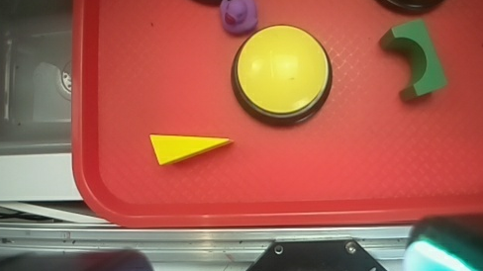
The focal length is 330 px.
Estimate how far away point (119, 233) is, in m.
0.276
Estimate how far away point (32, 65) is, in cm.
32.4
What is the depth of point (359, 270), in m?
0.268
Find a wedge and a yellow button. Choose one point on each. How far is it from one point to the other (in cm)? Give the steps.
Wedge: at (187, 148), depth ≈ 26.4 cm
Yellow button: at (282, 71), depth ≈ 25.9 cm
Difference across the image ≈ 9.8 cm
Depth difference = 26.4 − 25.9 = 0.5 cm
Straight-line distance = √(difference across the image² + depth difference²) = √(9.8² + 0.5²) = 9.8 cm
